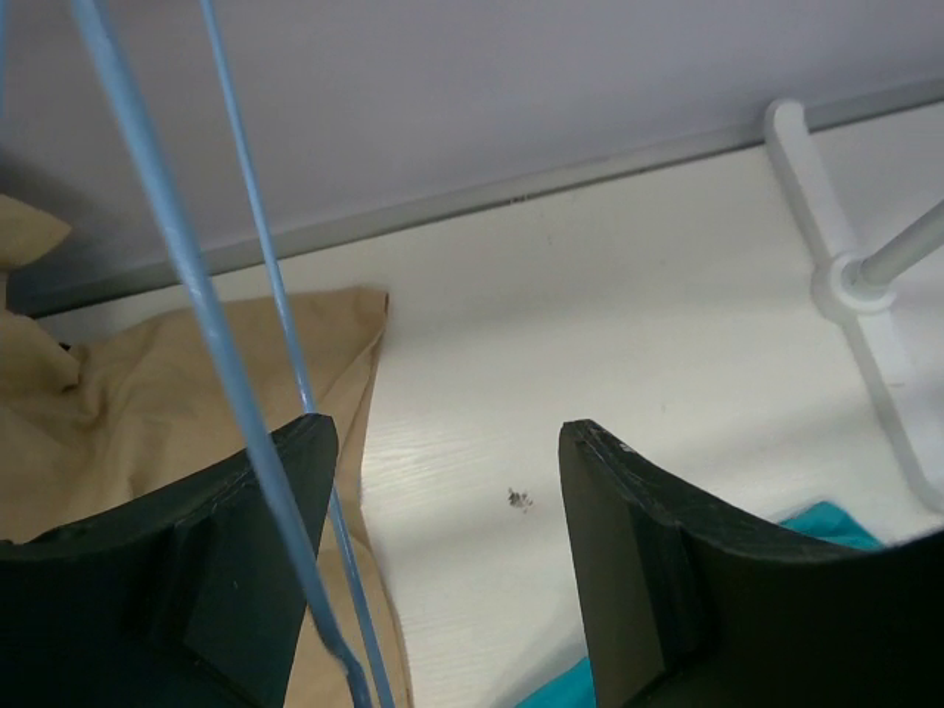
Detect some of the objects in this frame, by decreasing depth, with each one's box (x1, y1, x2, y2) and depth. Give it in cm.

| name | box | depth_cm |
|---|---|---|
| white metal stand | [766, 102, 944, 512] | 46.2 |
| brown cloth | [0, 199, 410, 708] | 46.1 |

